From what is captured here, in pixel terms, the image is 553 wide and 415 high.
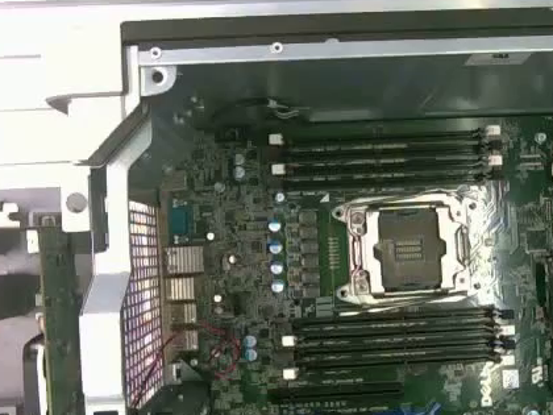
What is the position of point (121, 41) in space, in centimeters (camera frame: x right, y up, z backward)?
(-6.3, 6.8, -22.2)

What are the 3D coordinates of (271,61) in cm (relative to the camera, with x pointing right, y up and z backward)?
(-0.2, 6.1, -22.3)

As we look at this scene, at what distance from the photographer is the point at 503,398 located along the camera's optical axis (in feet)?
1.125

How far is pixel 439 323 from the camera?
348mm

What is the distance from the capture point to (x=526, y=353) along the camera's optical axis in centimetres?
34.4

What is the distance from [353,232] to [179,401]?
15.8 centimetres

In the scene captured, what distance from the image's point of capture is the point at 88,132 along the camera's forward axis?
0.223 m

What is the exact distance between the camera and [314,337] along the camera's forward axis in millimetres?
352

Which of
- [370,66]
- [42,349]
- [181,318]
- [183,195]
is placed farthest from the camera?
[183,195]

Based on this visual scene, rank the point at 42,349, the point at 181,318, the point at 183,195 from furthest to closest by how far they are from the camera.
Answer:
the point at 183,195, the point at 181,318, the point at 42,349

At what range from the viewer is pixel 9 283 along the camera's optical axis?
1.198ft

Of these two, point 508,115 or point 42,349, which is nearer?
point 42,349

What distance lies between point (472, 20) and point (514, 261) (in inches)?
7.79

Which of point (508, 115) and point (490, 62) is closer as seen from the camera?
point (490, 62)

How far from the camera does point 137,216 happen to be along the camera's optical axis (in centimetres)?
28.9

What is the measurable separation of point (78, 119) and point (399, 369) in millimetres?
256

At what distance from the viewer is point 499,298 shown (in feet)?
1.143

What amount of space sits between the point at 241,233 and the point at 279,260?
1.27 inches

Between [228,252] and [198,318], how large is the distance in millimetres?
49

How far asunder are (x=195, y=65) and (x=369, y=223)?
17.7 cm

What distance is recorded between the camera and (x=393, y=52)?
0.218 metres

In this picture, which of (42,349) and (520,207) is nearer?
(42,349)

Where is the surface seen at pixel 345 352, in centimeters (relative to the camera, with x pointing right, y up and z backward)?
(4.8, -10.0, -35.0)
